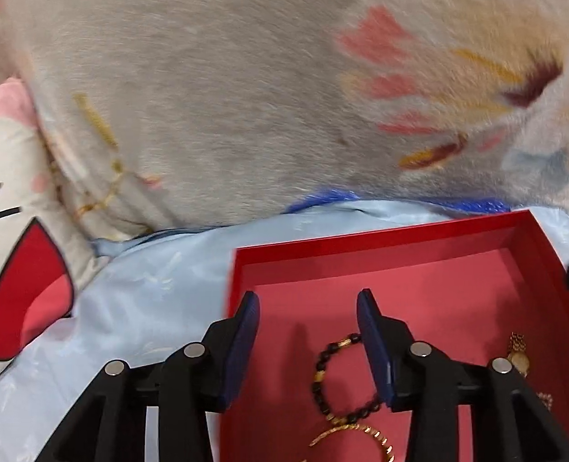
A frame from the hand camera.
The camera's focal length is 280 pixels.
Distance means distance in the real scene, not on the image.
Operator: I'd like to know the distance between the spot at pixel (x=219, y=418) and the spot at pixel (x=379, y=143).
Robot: 209 millimetres
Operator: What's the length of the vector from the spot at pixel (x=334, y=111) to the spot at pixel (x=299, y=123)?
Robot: 28 millimetres
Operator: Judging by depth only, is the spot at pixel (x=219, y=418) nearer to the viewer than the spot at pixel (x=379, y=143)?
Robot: Yep
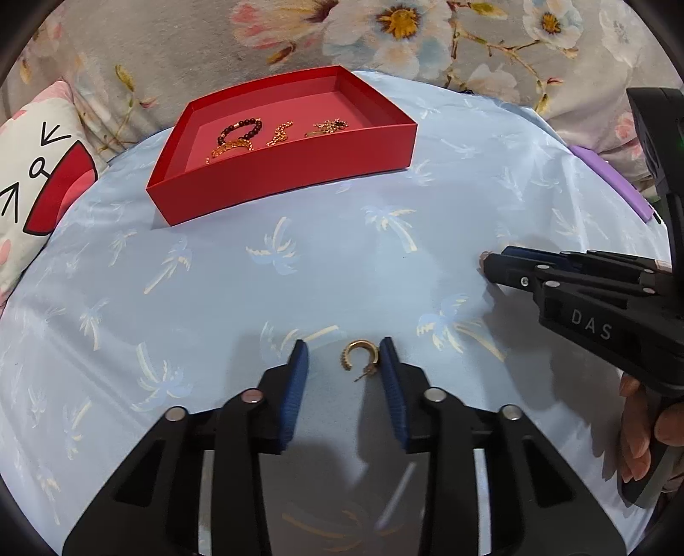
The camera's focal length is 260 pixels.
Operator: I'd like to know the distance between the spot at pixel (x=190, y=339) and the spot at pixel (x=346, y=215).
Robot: 141 millimetres
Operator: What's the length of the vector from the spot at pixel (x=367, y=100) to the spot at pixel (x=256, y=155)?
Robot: 182 millimetres
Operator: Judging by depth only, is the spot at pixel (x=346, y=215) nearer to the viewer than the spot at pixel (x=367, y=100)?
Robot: Yep
